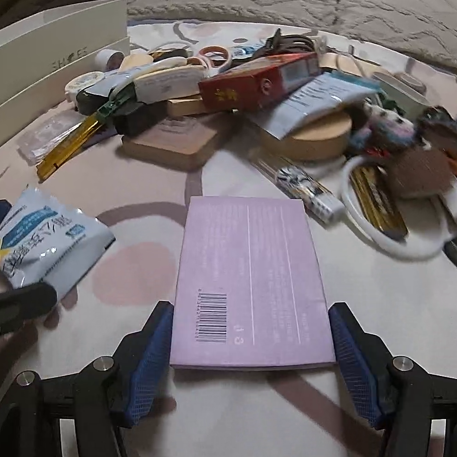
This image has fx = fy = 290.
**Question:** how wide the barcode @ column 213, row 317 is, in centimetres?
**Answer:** Approx. 1.2 centimetres.

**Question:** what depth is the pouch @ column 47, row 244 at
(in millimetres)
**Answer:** Approx. 128 millimetres.

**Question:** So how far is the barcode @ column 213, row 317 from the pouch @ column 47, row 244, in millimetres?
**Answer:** Approx. 102 millimetres.

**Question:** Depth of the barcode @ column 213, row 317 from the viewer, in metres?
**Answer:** Approx. 0.109 metres.

